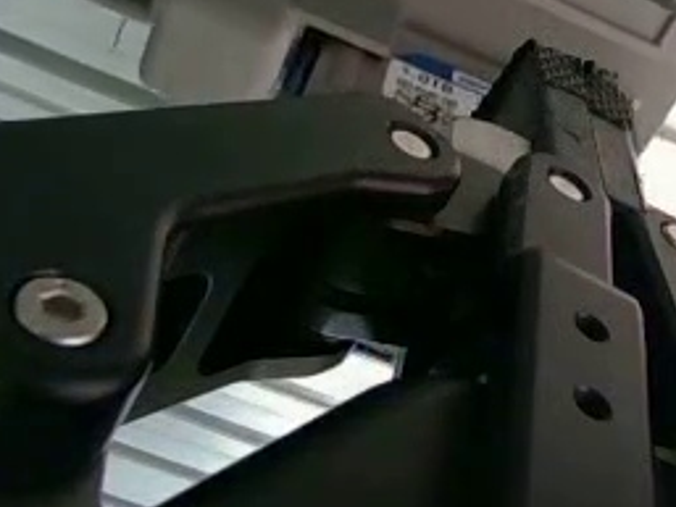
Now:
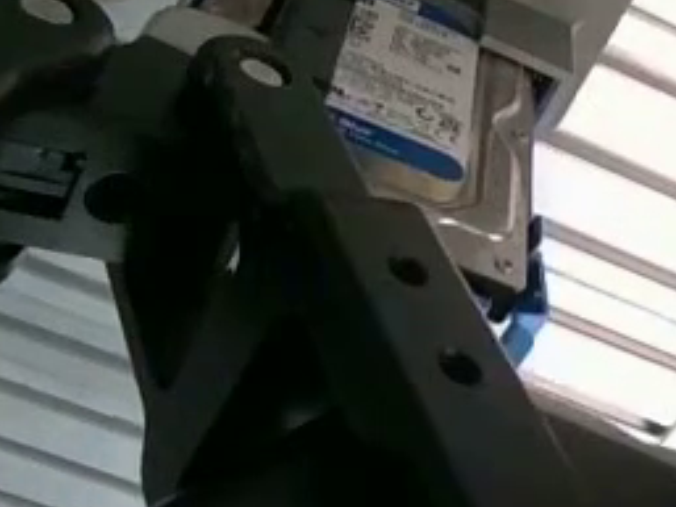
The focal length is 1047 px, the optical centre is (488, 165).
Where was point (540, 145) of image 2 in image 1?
hidden
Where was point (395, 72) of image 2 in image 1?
hidden
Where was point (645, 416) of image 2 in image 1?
out of view
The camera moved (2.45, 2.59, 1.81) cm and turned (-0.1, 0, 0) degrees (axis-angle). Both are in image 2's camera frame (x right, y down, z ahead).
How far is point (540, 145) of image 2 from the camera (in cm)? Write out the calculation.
Same point in image 1: hidden, so can't triangulate
Depth by eye ~ 41.0 cm
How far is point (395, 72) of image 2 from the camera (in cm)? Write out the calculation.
Same point in image 1: hidden, so can't triangulate
Depth by eye ~ 30.2 cm
